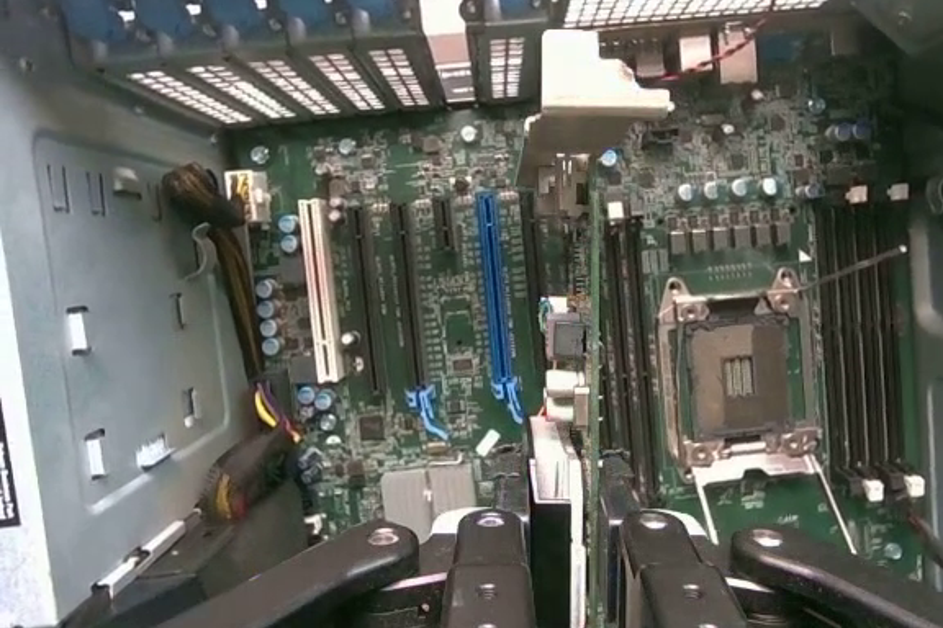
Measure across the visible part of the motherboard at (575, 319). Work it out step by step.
Physical size ~ 31.8 cm
Endpoints: (263, 335), (909, 303)
Size in pixels = sqrt((909 - 263)**2 + (335 - 303)**2) = 647 px
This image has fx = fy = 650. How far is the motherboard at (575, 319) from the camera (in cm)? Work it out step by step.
Depth = focal length * physical size / size in pixels = 650 * 31.8 / 647 = 31.9 cm
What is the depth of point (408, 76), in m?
0.248
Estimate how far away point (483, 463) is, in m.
0.317
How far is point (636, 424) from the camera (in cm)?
31.6
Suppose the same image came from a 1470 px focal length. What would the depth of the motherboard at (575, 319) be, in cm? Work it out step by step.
Depth = focal length * physical size / size in pixels = 1470 * 31.8 / 647 = 72.3 cm
